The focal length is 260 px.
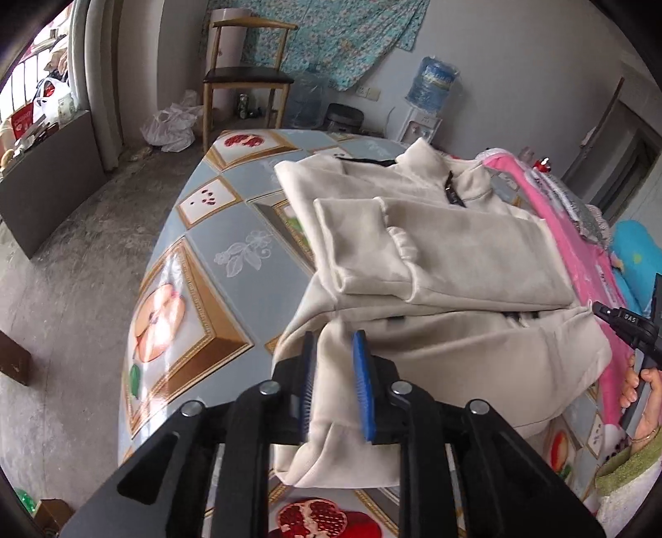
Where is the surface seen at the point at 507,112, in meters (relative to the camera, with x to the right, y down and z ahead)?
(1.448, -1.371, 1.376)

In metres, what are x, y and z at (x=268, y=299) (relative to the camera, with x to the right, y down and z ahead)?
(-0.048, 0.016, 0.191)

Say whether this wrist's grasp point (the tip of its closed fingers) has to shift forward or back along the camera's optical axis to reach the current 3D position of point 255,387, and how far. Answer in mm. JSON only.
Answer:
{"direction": "back", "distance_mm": 56}

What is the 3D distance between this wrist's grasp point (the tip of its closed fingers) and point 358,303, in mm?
63

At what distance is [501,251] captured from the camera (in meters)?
0.288

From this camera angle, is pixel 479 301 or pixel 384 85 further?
pixel 384 85

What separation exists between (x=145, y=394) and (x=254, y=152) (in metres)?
0.314

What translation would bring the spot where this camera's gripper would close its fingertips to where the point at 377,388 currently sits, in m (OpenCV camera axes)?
(0.016, 0.002, -0.053)

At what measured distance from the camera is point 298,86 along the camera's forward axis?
47.05 inches

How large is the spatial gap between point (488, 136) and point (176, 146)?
2.258 m

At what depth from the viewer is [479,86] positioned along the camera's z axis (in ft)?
4.092

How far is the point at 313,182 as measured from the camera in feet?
0.834

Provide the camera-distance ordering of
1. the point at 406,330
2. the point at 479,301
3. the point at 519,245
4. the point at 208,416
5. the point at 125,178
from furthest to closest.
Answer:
1. the point at 125,178
2. the point at 519,245
3. the point at 479,301
4. the point at 406,330
5. the point at 208,416

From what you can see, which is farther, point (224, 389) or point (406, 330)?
point (406, 330)

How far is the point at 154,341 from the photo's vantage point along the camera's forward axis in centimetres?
15.6

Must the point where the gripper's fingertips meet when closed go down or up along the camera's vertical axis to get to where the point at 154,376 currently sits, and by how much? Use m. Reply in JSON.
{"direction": "down", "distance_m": 0.035}

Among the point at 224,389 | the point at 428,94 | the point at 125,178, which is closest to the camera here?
the point at 224,389

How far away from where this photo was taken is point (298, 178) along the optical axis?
9.79 inches

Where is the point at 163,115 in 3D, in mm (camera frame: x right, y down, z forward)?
(-850, -826, 878)

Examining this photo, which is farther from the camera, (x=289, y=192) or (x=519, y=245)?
(x=519, y=245)

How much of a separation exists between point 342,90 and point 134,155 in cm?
133.4

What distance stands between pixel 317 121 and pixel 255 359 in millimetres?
1650

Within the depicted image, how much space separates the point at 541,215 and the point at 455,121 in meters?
1.585

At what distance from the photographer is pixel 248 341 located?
16.8cm

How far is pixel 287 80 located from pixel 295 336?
44.52 inches

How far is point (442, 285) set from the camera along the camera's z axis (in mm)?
208

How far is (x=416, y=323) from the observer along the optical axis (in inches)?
7.82
